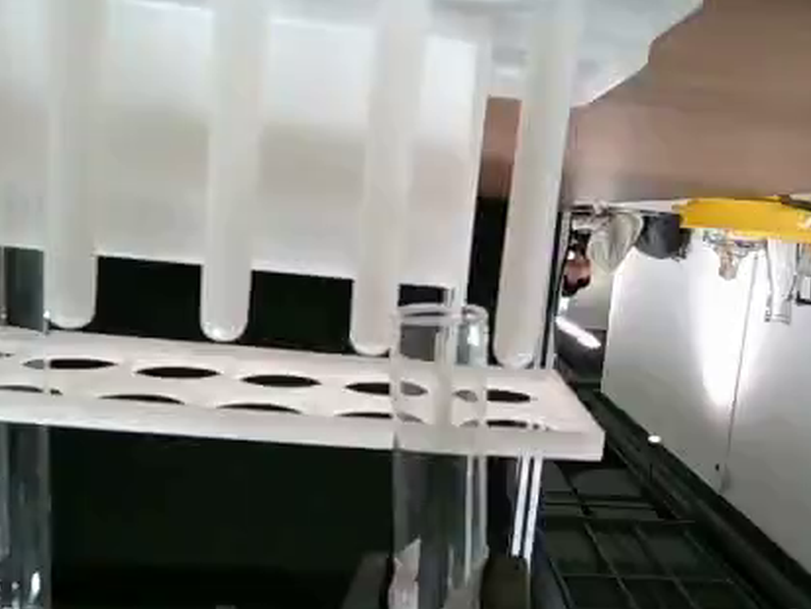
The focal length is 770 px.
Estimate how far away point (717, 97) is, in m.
0.243
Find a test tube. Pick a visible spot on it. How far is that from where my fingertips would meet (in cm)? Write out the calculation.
Where the fingertips would meet: pixel (446, 596), depth ≈ 15.6 cm
Test tube: pixel (440, 338), depth ≈ 13.4 cm
Ahead = object depth − fingertip depth = 13.4 − 15.6 = -2.2 cm
Right of the fingertips ≈ 0.0 cm
Down from the fingertips ≈ -5.2 cm
Straight-line distance = √(ahead² + right² + down²) = √((-2.2)² + 0.0² + (-5.2)²) = 5.6 cm
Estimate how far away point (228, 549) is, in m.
1.424
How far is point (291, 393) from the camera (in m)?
0.189
